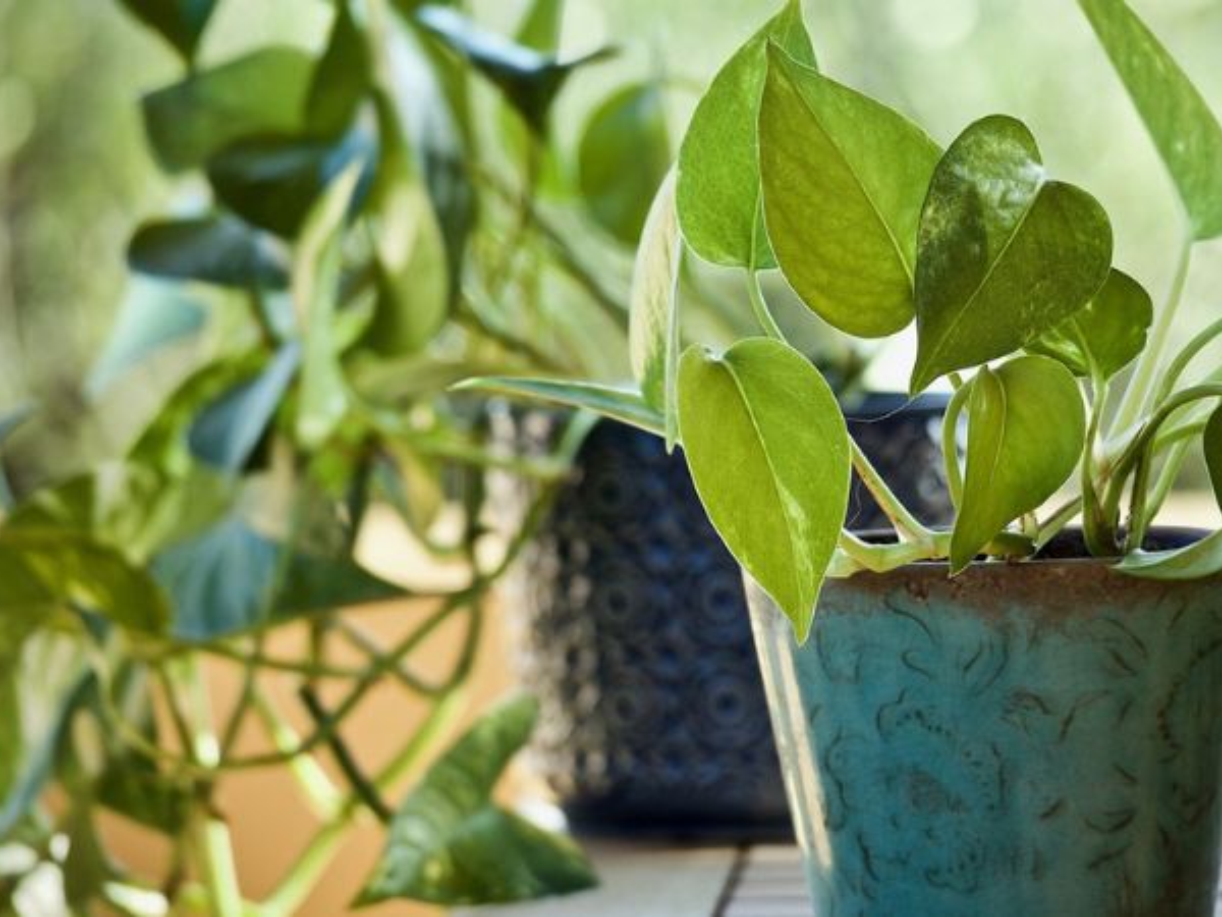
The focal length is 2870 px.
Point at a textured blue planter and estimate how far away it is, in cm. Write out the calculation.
Location: (669, 632)
Opposite edges: (579, 828), (876, 396)
Apparent size = √((876 − 579)² + (828 − 396)²) = 524 px
Real size ≈ 18.6 cm
Distance from the camera = focal length × real size ÷ apparent size = 2870 × 18.6 ÷ 524 = 101.9 cm
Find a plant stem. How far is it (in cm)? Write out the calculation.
Location: (1153, 345)
Opposite edges: (1117, 435), (1192, 239)
Apparent size = √((1192 − 1117)² + (435 − 239)²) = 210 px
Real size ≈ 5.4 cm
Distance from the camera = focal length × real size ÷ apparent size = 2870 × 5.4 ÷ 210 = 73.8 cm
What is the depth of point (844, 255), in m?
0.67
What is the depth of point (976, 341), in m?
0.64
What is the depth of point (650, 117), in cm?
108.0
